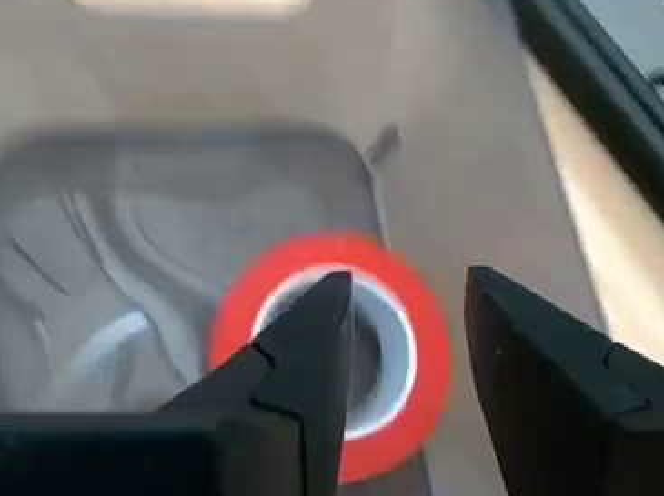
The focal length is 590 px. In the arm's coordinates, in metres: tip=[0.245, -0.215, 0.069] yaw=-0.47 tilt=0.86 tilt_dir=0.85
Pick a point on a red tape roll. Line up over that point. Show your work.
Red tape roll: pixel (393, 389)
Where the gripper would land: (314, 361)
Error right in the image ~ 0.015 m
Error up in the image ~ -0.012 m
Image right, in the arm's axes = (cos(yaw), sin(yaw)) = (cos(-0.47), sin(-0.47)) = (0.892, -0.453)
Image up, in the arm's axes = (-sin(yaw), cos(yaw)) = (0.453, 0.892)
Move = error right * image right + error up * image up = 0.015 * (0.892, -0.453) + (-0.012) * (0.453, 0.892) = (0.008, -0.017) m
Goal = tip + move = (0.245, -0.215) + (0.008, -0.017) = (0.253, -0.232) m
Length of the move = sqrt(0.008**2 + (-0.017)**2) = 0.019 m
Lined up before the move (within 0.02 m)? 0.019 < 0.02, so yes
